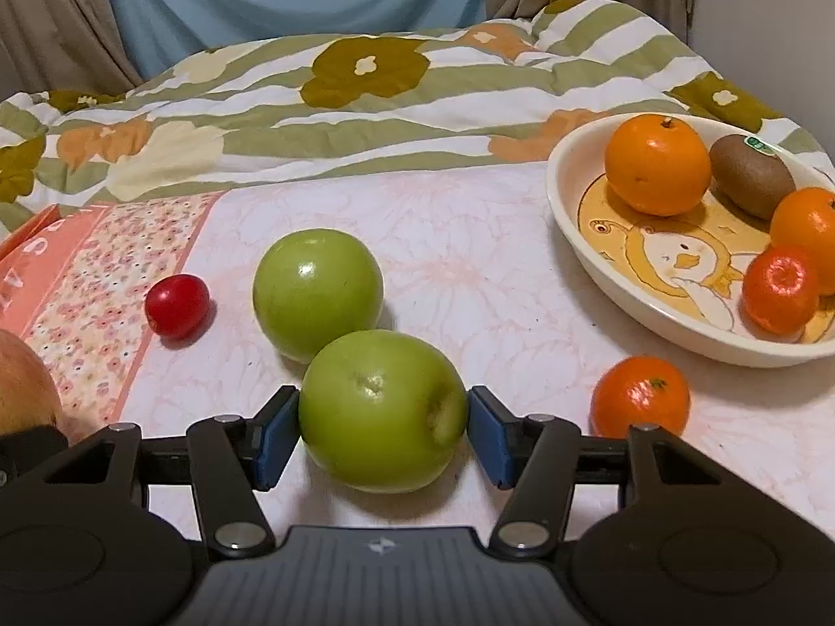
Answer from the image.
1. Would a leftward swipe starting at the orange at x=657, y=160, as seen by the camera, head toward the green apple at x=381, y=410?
Yes.
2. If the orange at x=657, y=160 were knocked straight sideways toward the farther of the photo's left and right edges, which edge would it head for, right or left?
Left.
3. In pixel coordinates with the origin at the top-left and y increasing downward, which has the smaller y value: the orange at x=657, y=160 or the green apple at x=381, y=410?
The orange.
